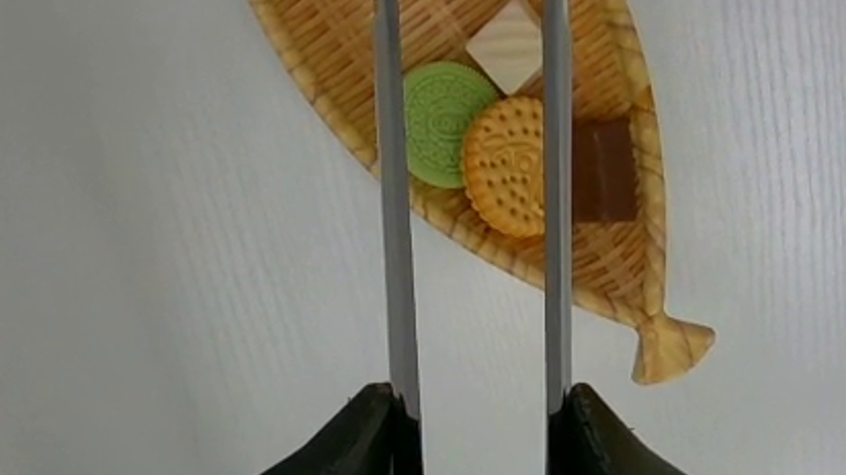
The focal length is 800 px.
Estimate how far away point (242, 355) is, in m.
0.33
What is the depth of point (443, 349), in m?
0.33
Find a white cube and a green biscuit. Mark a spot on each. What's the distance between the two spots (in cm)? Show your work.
White cube: at (506, 44), depth ≈ 27.5 cm
Green biscuit: at (447, 95), depth ≈ 27.9 cm
Difference across the image ≈ 2.7 cm
Depth difference = 27.9 − 27.5 = 0.4 cm
Total distance = √(difference across the image² + depth difference²) = √(2.7² + 0.4²) = 2.7 cm
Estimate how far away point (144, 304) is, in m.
0.33
